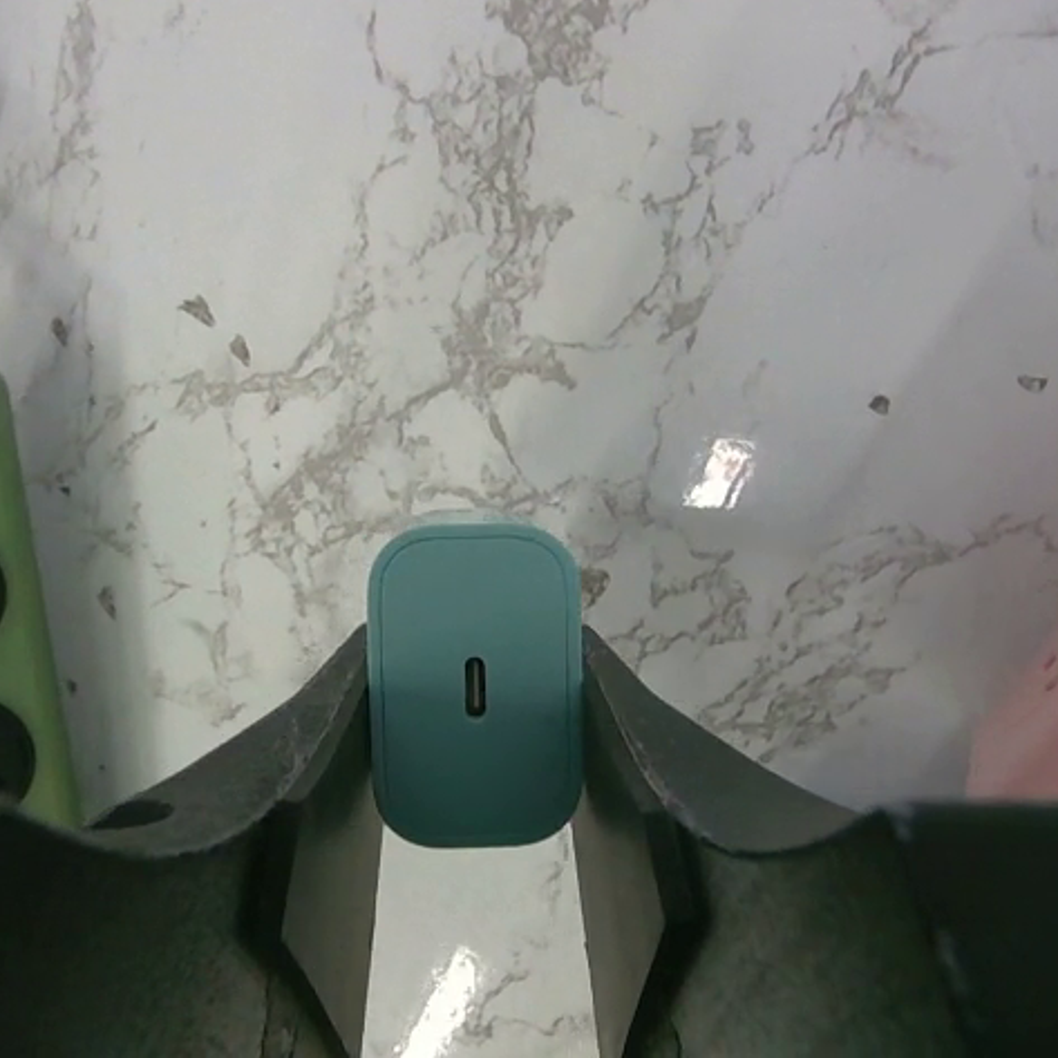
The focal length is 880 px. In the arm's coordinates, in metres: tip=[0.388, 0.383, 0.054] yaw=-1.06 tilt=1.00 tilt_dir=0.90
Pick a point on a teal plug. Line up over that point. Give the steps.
Teal plug: at (475, 600)
Where the gripper would land: (571, 626)
Gap right in the picture ~ 0.013 m (measured parallel to the ground, though from here the point appears left of the landing spot)
Gap up in the picture ~ 0.009 m
Picture right, in the arm's axes = (cos(yaw), sin(yaw)) = (cos(-1.06), sin(-1.06)) = (0.489, -0.872)
Picture up, in the arm's axes = (-sin(yaw), cos(yaw)) = (0.872, 0.489)
Move = gap right * picture right + gap up * picture up = 0.013 * (0.489, -0.872) + 0.009 * (0.872, 0.489) = (0.014, -0.007) m
New position = tip + move = (0.388, 0.383) + (0.014, -0.007) = (0.402, 0.376) m
Length of the move = sqrt(0.014**2 + (-0.007)**2) = 0.016 m
Already lined up (within 0.02 m)? 0.016 < 0.02, so yes
